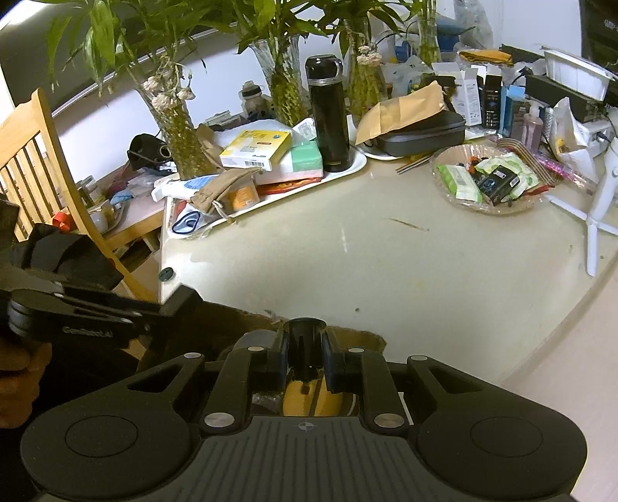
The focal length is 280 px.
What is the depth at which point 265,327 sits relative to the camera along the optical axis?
11.17 inches

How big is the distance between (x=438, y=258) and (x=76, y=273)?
707 mm

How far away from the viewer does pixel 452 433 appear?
0.162 ft

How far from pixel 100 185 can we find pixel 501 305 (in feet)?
4.201

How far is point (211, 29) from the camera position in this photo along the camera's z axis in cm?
71.0

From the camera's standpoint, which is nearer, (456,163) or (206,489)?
(206,489)

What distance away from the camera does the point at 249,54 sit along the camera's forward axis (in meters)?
0.865

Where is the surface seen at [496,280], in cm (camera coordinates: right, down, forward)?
(25.8, 1.7, 33.2)

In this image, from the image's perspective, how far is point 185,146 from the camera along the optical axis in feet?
1.833

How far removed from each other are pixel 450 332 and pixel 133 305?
0.335 m

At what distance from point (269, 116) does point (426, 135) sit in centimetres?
53.0

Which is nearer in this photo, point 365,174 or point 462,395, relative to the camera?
point 462,395

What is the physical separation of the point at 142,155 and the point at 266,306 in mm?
685

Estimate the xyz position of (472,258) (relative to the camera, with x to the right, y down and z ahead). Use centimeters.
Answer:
(23.8, -1.4, 36.3)

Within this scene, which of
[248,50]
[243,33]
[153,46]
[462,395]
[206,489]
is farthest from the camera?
[248,50]

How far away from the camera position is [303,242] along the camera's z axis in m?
0.448

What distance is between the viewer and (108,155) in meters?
0.909

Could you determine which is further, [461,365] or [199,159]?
[199,159]

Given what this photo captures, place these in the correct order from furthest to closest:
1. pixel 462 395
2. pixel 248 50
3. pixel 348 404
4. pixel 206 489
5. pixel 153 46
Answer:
pixel 248 50, pixel 153 46, pixel 348 404, pixel 462 395, pixel 206 489

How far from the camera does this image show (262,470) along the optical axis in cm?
4.3

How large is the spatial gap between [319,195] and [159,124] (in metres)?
0.380

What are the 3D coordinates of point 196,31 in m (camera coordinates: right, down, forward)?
(-0.374, -0.810, 0.686)

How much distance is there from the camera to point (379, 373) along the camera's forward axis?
0.252 feet
